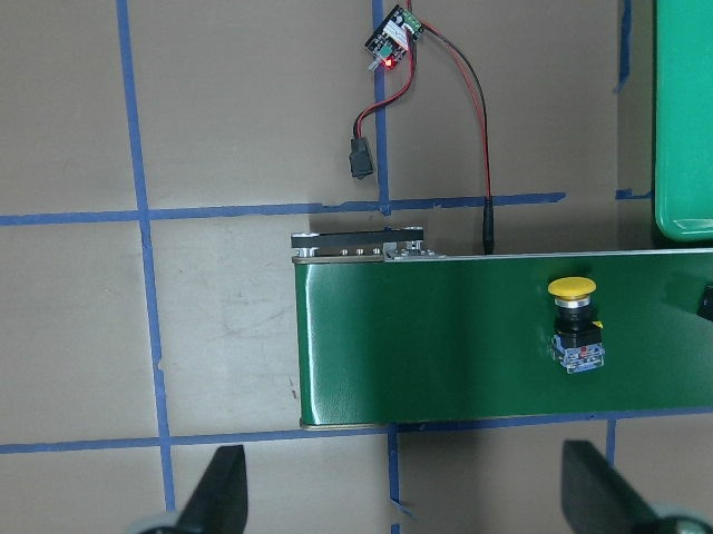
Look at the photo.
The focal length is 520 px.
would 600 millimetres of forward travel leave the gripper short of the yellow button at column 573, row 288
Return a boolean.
false

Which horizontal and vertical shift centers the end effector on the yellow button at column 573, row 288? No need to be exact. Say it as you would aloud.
right by one hundred seventy-three millimetres and up by seven millimetres

